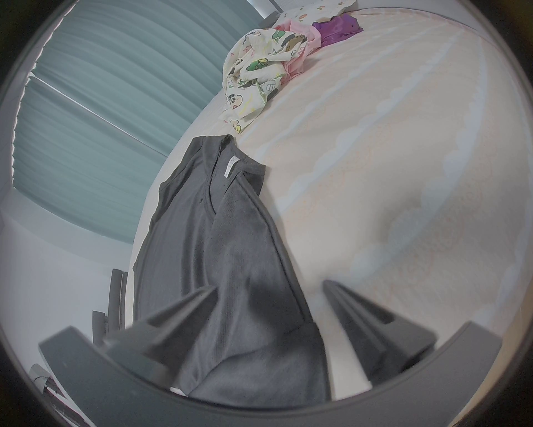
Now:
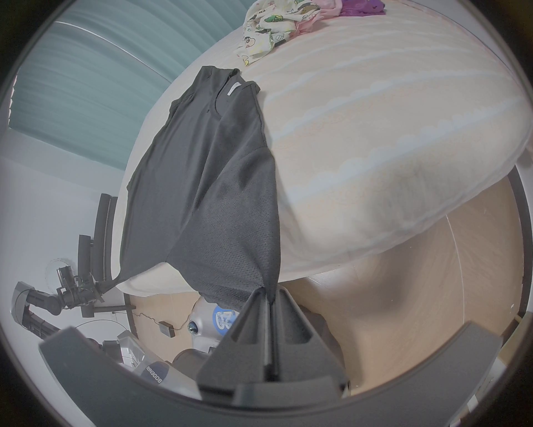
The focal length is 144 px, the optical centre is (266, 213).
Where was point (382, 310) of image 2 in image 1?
out of view
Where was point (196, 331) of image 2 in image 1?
out of view
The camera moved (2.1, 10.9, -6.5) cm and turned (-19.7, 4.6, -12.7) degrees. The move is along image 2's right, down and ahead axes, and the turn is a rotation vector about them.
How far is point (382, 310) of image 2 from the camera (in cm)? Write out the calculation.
In image 1: out of view, so can't triangulate
Depth by eye ≈ 34.5 cm
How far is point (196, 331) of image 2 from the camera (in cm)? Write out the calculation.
In image 1: out of view, so can't triangulate
Depth by eye ≈ 35.5 cm
